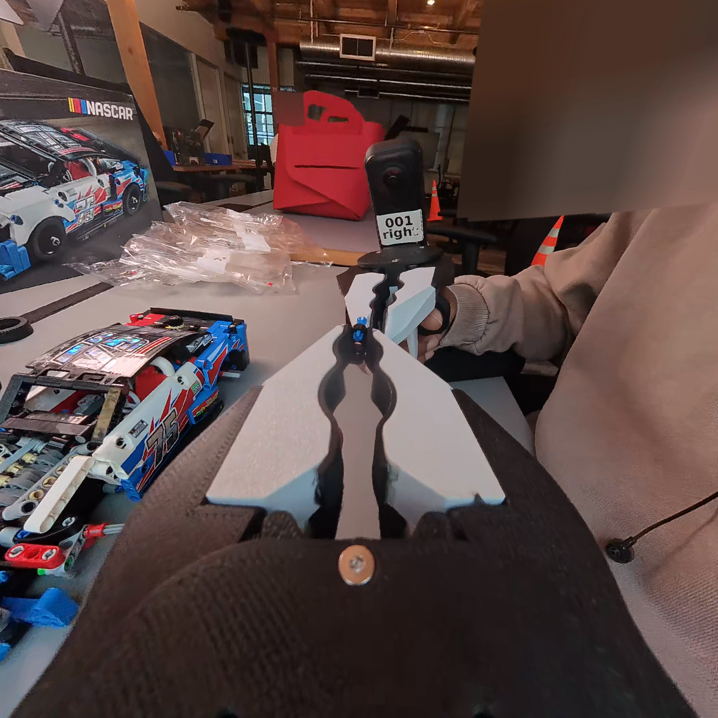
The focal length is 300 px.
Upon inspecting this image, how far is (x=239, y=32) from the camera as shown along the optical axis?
3.159m

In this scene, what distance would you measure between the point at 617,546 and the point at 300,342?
333 mm

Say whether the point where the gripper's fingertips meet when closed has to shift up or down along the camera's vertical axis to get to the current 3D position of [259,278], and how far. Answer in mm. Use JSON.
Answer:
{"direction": "up", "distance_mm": 124}

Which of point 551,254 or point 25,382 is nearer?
point 25,382

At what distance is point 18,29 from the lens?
10.282 feet

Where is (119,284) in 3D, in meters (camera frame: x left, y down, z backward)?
(0.367, -0.115, -0.462)

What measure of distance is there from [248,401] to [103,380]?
17.0cm

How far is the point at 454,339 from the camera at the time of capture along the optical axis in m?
0.326

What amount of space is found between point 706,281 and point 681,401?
0.075 m

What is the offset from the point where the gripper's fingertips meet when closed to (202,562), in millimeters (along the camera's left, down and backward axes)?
(27, 49, 101)

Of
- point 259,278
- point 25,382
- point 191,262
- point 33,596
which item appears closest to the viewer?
point 33,596

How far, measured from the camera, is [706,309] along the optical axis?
174mm

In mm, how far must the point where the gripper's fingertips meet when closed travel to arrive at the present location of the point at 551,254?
362

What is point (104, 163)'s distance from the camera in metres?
0.495

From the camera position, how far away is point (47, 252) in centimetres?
46.4

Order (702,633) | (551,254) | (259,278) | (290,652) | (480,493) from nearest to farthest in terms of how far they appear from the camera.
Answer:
(290,652) → (480,493) → (702,633) → (551,254) → (259,278)

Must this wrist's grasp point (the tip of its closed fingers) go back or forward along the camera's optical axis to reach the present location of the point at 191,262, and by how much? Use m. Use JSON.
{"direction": "forward", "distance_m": 0.322}

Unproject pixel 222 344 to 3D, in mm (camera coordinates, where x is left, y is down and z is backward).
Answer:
(129, -14, -285)

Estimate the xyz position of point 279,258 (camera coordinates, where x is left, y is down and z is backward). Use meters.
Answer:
(0.147, -0.186, -0.559)

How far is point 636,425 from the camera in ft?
0.642

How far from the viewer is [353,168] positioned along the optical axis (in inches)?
34.97

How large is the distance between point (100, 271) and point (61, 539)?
0.495m

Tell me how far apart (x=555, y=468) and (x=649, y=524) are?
6.5 cm

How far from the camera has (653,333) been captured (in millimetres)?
201

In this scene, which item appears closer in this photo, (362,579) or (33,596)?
(362,579)

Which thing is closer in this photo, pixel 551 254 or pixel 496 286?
pixel 496 286

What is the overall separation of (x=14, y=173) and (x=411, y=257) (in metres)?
0.562
